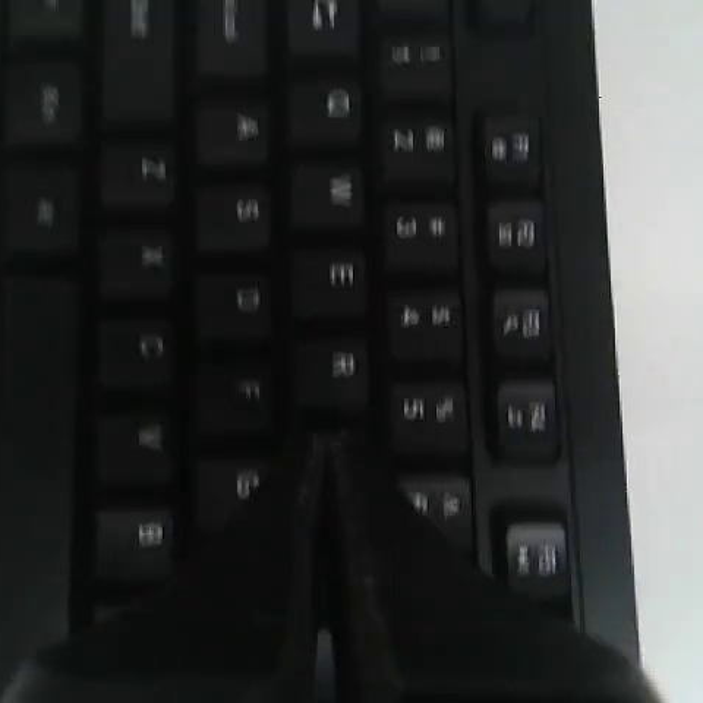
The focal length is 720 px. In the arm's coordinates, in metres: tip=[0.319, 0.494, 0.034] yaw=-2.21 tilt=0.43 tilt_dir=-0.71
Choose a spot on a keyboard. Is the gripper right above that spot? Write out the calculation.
Keyboard: pixel (246, 213)
Going straight down, the gripper lands at: (318, 502)
Error right in the picture ≈ -0.016 m
Error up in the picture ≈ 0.058 m
Picture right, in the arm's axes = (cos(yaw), sin(yaw)) = (cos(-2.21), sin(-2.21)) = (-0.597, -0.803)
Picture up, in the arm's axes = (-sin(yaw), cos(yaw)) = (0.803, -0.597)
Move = error right × picture right + error up × picture up = -0.016 × (-0.597, -0.803) + 0.058 × (0.803, -0.597) = (0.056, -0.022) m
Goal = tip + move = (0.319, 0.494) + (0.056, -0.022) = (0.375, 0.472) m
Length of the move = √(0.056² + (-0.022)²) = 0.060 m
Lined up (within 0.02 m)? 0.060 ≥ 0.02, so no
